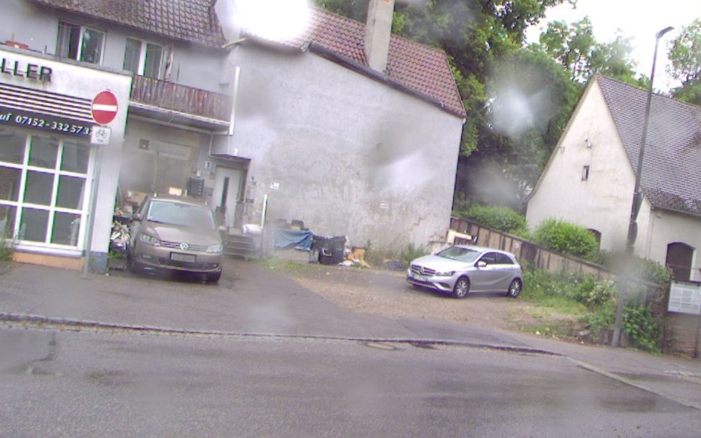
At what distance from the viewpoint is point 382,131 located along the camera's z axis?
27.4 metres

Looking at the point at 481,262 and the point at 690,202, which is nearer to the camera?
the point at 481,262

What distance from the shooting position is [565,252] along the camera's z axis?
2363 cm

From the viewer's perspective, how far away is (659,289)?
18.2m

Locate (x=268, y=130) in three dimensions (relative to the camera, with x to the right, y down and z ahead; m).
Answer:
(-2.80, -2.99, 25.87)

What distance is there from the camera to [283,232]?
76.7ft

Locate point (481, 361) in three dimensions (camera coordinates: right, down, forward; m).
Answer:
(2.19, 2.29, 11.50)

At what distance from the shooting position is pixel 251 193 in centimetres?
2574

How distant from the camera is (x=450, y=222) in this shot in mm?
28534

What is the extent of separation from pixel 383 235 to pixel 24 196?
15.4m

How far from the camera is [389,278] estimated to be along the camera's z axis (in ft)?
75.9

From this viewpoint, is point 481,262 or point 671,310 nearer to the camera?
point 671,310

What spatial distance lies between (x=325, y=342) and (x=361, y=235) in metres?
16.0

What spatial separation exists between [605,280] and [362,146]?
35.0ft

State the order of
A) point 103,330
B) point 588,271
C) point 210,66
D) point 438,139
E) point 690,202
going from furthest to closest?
point 690,202 → point 438,139 → point 210,66 → point 588,271 → point 103,330

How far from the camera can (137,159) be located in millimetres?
25341

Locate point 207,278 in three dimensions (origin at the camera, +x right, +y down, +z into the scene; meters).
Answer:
(-3.19, 1.32, 16.68)

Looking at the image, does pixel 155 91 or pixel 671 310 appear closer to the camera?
pixel 671 310

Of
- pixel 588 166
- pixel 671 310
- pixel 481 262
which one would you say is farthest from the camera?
pixel 588 166

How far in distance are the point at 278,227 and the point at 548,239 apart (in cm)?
944

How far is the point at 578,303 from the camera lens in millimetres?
20126

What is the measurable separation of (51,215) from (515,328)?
10.3m

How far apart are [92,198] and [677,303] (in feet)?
47.3
